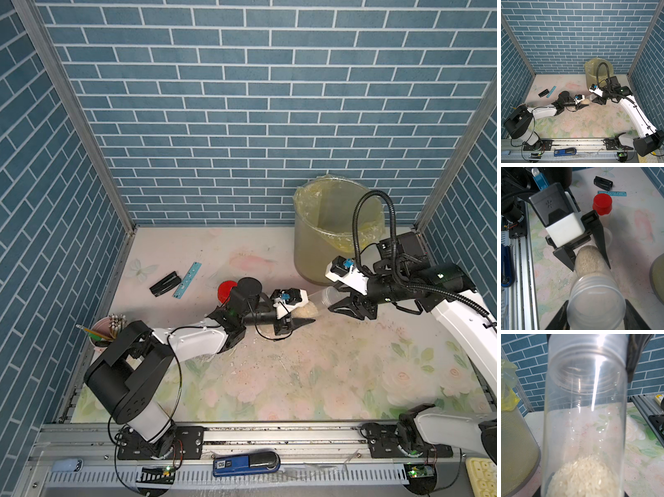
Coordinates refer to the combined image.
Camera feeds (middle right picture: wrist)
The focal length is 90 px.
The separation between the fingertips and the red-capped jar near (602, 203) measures 0.305 m.
